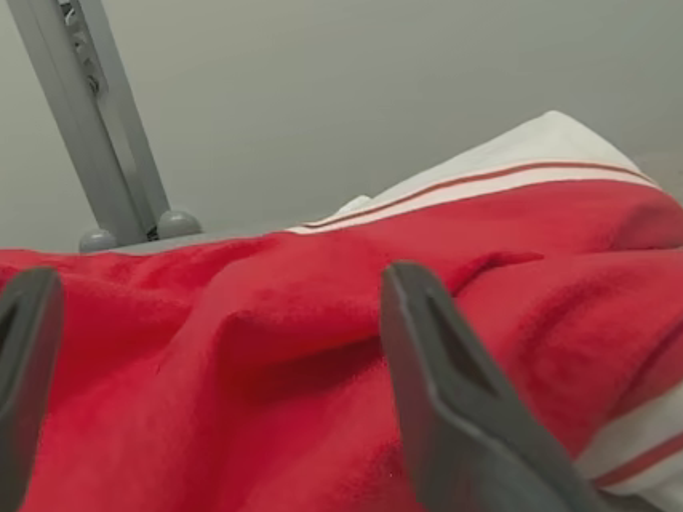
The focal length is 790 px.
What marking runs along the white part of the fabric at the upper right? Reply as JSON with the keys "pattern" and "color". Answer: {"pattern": "stripe", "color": "red"}
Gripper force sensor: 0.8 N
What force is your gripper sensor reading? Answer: 0.8 N
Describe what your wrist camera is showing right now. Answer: A rumpled piece of soft red fabric with white sections fills the lower part of the view, with two dark gripper fingers in front of it. Behind it is a plain grey-green surface, and a grey metal post stands at the upper left.
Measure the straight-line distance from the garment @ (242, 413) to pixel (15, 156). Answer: Around 520 mm, point to point.
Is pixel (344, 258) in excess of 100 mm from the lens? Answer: yes
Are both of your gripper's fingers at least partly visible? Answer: Yes, parts of both fingers can be seen.
